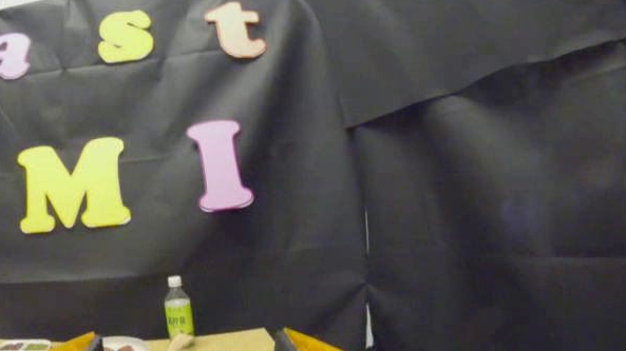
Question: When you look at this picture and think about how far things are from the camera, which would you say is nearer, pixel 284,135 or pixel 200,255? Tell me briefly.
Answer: Depth-wise, of pixel 284,135 and pixel 200,255, the nearer is pixel 200,255.

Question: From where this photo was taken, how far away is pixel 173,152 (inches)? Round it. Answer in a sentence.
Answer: From where the picture was taken, pixel 173,152 is about 37 inches away.

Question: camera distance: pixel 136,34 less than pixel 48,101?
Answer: no

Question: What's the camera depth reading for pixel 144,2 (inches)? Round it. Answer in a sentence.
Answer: From the viewpoint of this photo, pixel 144,2 is 41 inches away.

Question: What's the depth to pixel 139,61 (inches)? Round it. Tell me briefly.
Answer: The scene depth at pixel 139,61 is 39 inches.

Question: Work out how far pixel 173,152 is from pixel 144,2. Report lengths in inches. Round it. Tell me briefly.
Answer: Pixel 173,152 and pixel 144,2 are 29 inches apart.

